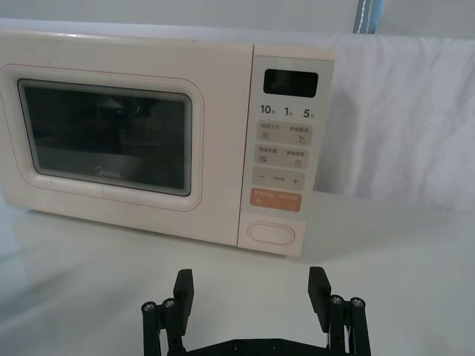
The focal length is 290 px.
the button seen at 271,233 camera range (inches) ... 14.1
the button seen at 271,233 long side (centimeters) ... 5.8
